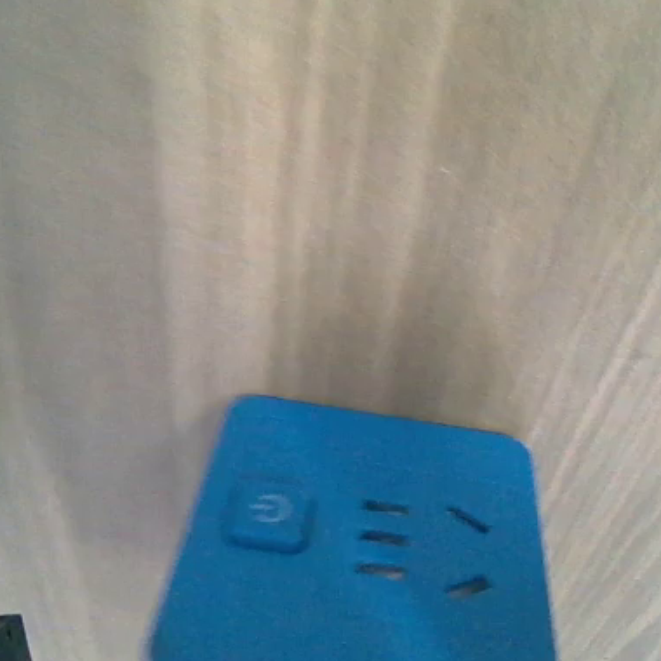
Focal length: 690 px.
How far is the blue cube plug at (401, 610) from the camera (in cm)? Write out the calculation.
Physical size ≈ 5.7 cm
Edges: (160, 610), (548, 610)
Apparent size = 548 - 160 = 388 px
Depth = focal length · physical size / apparent size = 690 · 5.7 / 388 = 10.1 cm
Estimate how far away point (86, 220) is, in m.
0.114
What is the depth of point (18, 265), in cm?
12.1
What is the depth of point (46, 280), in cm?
12.3
